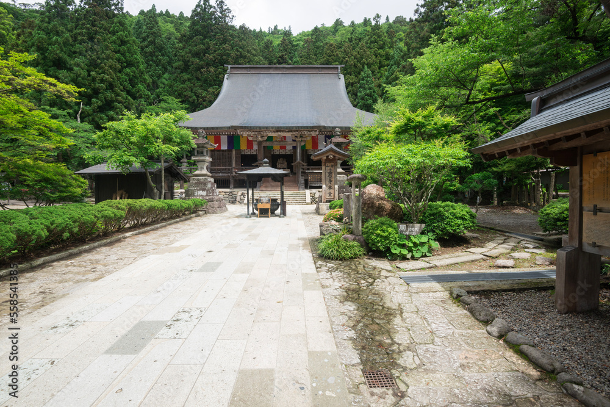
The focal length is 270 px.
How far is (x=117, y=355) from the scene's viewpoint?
7.50 feet

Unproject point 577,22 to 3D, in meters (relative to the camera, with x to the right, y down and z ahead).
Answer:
(5.91, -3.92, 5.91)

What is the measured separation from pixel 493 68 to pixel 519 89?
168cm

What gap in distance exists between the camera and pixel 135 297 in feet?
11.5

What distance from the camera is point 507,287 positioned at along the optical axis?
145 inches

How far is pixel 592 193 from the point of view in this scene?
2.86m

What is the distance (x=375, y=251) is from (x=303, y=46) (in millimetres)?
38366

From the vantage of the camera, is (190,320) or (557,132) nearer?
(557,132)

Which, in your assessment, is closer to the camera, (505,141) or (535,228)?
(505,141)

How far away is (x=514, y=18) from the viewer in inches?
243

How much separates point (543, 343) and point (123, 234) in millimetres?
8507

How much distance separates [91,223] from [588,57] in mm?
11198

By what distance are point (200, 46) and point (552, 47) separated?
31.8 m

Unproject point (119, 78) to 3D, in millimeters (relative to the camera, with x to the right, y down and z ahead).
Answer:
(-14631, -9882, 21578)

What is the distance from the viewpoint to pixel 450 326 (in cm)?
284

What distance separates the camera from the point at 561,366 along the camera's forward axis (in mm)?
2084

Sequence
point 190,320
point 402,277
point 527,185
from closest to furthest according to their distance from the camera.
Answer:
point 190,320, point 402,277, point 527,185

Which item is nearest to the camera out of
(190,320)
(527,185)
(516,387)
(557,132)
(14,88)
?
(516,387)

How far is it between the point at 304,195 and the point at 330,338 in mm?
15440

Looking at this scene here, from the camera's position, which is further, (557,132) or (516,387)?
(557,132)

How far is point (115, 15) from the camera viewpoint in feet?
78.0

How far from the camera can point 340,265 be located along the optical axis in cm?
497

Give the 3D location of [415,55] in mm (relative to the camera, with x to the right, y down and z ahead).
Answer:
(9060, -12130, 22344)
